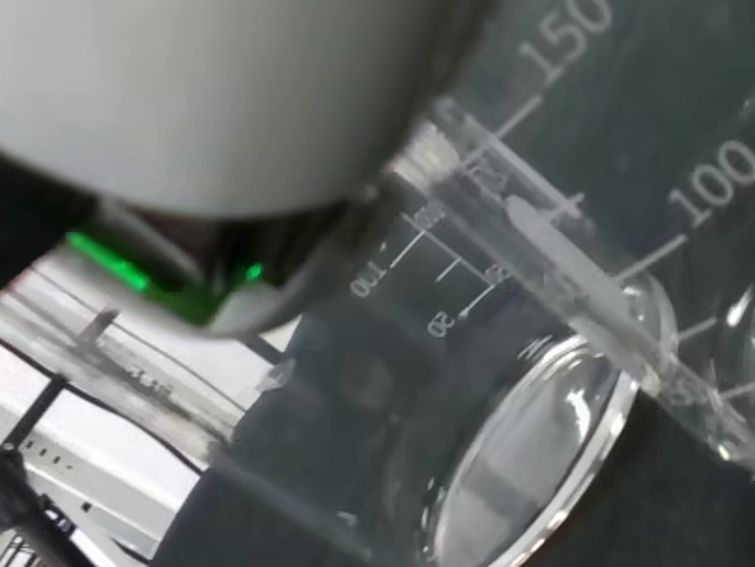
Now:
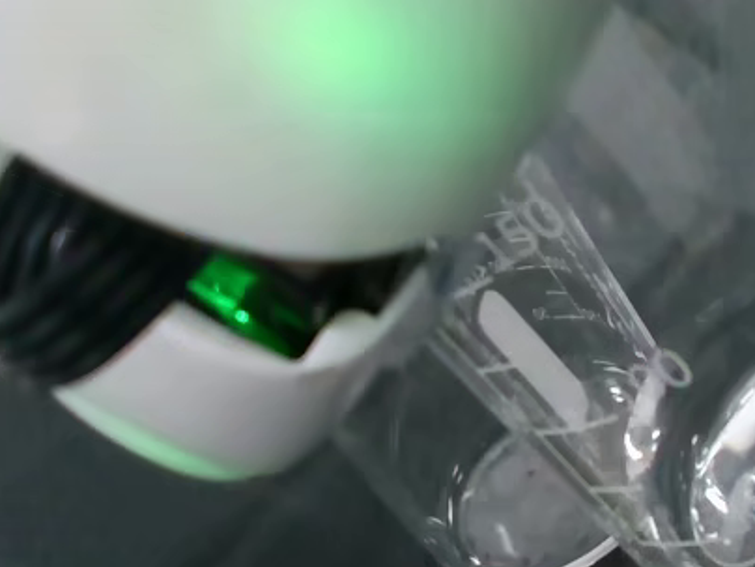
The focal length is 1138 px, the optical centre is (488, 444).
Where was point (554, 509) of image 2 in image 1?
[519, 481]
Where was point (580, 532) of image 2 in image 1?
[543, 489]
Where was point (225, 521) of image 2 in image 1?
out of view
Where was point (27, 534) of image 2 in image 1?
out of view
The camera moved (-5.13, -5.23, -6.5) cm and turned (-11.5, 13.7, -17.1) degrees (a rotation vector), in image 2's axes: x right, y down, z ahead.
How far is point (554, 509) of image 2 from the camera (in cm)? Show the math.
Match in image 1: (519, 481)
Lens distortion: small
With the camera's turn undone = (519, 481) rotated by (11.5, -13.7, 17.1) degrees = (267, 217)
Parallax in y = 217 − 509 = -292 px
Pixels from centre = 217 − 444 = -227 px
Depth = (focal length × move down − pixels from centre × move ahead) ÷ parallax = (1138 × (-5.23) − (-227) × (-6.5)) ÷ (-292) = (-5951.74 − 1475.5) ÷ (-292) = -7427.24 ÷ (-292) = 25.4 cm
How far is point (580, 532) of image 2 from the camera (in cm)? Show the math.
Match in image 1: (543, 489)
Lens distortion: small
With the camera's turn undone = (543, 489) rotated by (11.5, -13.7, 17.1) degrees = (289, 233)
Parallax in y = 233 − 532 = -299 px
Pixels from centre = 233 − 444 = -211 px
Depth = (focal length × move down − pixels from centre × move ahead) ÷ parallax = (1138 × (-5.23) − (-211) × (-6.5)) ÷ (-299) = (-5951.74 − 1371.5) ÷ (-299) = -7323.24 ÷ (-299) = 24.5 cm
